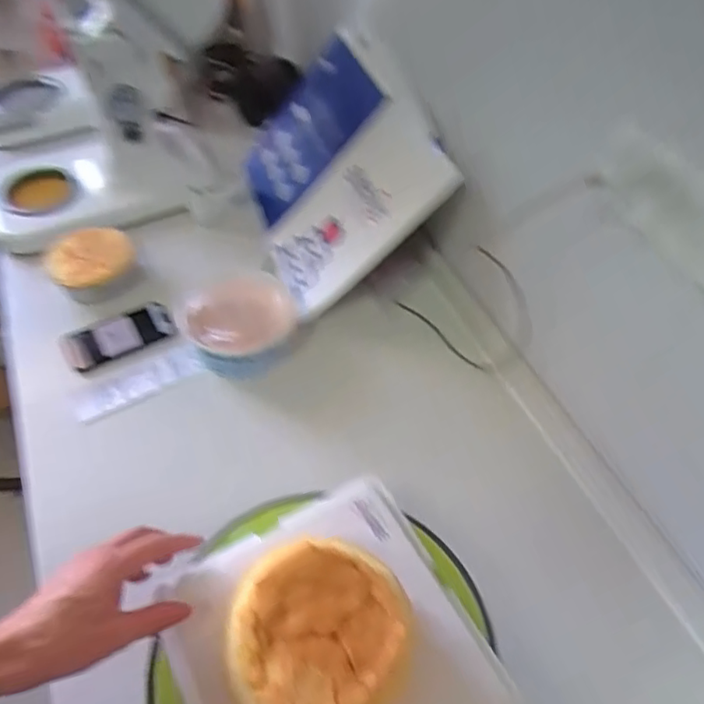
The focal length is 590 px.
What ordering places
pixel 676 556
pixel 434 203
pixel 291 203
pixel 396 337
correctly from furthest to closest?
pixel 291 203 > pixel 396 337 > pixel 434 203 > pixel 676 556

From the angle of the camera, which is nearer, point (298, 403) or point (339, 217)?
point (298, 403)

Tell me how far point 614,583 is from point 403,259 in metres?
0.49

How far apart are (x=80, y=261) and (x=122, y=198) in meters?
0.17

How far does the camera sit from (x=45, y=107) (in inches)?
46.67

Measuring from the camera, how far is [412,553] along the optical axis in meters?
0.55

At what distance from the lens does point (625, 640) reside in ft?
2.02

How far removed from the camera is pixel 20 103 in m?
1.21

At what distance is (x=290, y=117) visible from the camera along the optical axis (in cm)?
105.1

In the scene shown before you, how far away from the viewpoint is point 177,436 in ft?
2.68

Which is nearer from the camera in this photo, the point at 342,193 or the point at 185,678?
the point at 185,678

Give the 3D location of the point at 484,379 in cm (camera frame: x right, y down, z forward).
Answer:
(19.2, 4.0, 85.4)

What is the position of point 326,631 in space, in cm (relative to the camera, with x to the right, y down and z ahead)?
(-1.9, 21.2, 44.8)

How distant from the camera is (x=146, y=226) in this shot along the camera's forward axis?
1.04 m

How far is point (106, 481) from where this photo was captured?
0.80 meters

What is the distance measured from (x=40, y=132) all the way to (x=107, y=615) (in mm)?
1047

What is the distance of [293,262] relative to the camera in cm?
96.1

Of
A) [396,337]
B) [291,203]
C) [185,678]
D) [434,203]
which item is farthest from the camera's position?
[291,203]

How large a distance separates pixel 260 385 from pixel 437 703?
46.4 cm

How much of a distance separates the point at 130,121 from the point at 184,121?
17.0 cm

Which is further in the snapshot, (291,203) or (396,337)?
(291,203)

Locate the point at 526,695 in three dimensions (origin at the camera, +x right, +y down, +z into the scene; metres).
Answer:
(0.183, 0.361, 0.620)

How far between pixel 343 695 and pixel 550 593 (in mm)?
323
